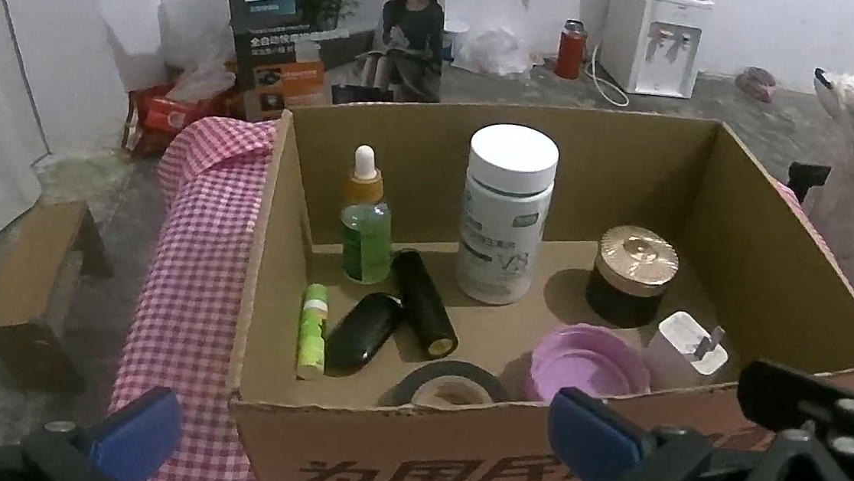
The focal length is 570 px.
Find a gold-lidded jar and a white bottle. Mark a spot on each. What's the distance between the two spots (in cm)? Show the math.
Gold-lidded jar: pixel (637, 263), depth ≈ 34.3 cm
White bottle: pixel (510, 174), depth ≈ 30.8 cm
Difference in the image plane ≈ 10.9 cm
Depth difference = 34.3 - 30.8 = 3.5 cm
Straight-line distance = sqrt(difference in the image plane^2 + depth difference^2) = sqrt(10.9^2 + 3.5^2) = 11.4 cm
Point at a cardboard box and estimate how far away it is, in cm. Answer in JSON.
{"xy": [327, 453], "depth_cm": 21.7}
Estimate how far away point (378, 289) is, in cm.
38.9
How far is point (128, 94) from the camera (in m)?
1.351
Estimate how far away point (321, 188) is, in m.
0.390
